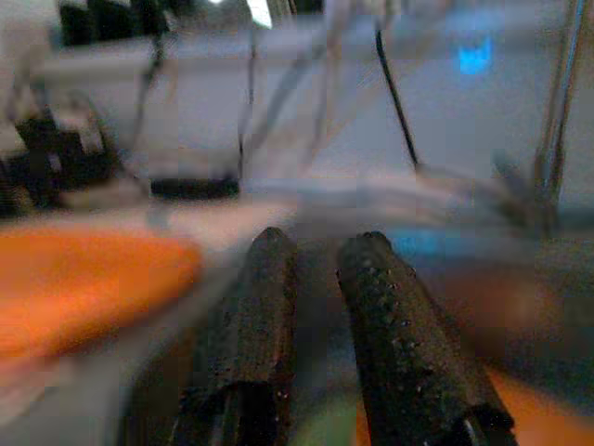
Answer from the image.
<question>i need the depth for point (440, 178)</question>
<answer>18.4in</answer>
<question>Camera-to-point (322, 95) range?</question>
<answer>19.6in</answer>
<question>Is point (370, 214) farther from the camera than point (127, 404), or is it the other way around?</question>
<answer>point (370, 214)</answer>
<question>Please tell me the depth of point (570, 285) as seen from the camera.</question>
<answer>14.1in</answer>
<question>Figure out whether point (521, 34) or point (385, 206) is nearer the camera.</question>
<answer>point (521, 34)</answer>
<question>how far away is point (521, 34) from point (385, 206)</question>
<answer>9.5in</answer>
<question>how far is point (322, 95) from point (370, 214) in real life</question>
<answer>6.8in</answer>
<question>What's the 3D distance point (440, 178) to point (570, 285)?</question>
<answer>7.1in</answer>
